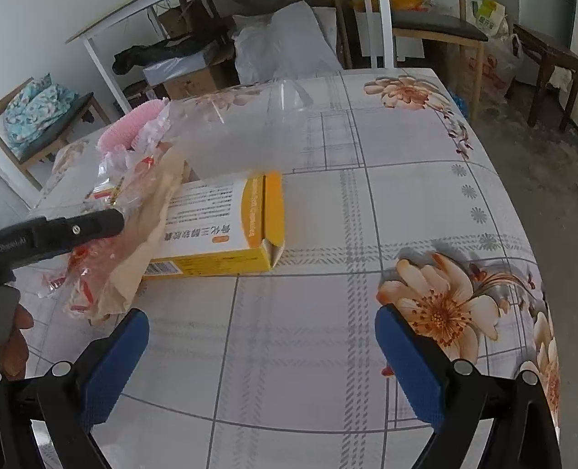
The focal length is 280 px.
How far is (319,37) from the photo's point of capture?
1127 mm

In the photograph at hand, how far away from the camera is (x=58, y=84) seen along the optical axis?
896mm

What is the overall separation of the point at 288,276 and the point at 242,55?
121.8 cm

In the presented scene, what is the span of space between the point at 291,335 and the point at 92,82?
188.2cm

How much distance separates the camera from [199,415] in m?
0.141

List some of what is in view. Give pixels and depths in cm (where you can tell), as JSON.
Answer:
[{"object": "white sack", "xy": [286, 42], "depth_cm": 113.0}, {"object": "clear bag", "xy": [245, 133]}]

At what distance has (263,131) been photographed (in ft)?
0.973

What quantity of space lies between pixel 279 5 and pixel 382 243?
1803mm

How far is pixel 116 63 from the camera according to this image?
907mm

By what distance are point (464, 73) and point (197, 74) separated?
1.262m

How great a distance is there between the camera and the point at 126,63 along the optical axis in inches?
36.29

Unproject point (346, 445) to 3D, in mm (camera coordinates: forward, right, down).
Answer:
(120, 35, 116)

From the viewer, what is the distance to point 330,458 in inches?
4.59

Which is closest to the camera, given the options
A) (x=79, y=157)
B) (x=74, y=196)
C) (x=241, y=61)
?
(x=74, y=196)

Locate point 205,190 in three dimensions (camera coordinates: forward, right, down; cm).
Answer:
(20.4, -6.3, -3.4)

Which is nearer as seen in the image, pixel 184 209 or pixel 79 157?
pixel 184 209

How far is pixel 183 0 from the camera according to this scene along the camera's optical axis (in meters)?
1.132

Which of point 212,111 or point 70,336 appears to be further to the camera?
point 212,111
